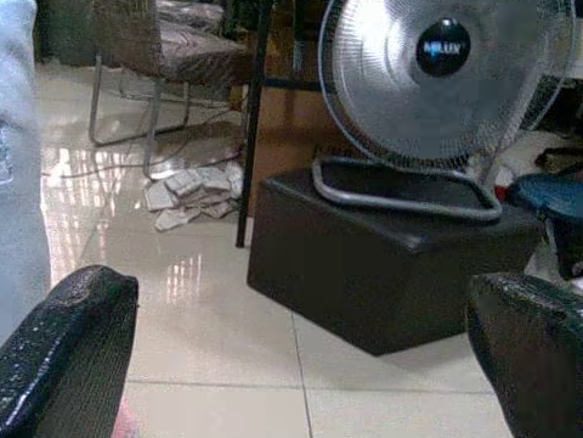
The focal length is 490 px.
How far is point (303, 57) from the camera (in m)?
1.144
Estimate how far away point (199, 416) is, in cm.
90.9
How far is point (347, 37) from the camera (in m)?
0.929
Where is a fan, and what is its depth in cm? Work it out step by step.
Pixel: (446, 66)
Opposite edges: (321, 83), (555, 94)
Size in pixels = √((555 − 321)² + (94 − 83)²) = 234 px
Physical size ≈ 42.8 cm
Depth = focal length × physical size / size in pixels = 490 × 42.8 / 234 = 89.6 cm
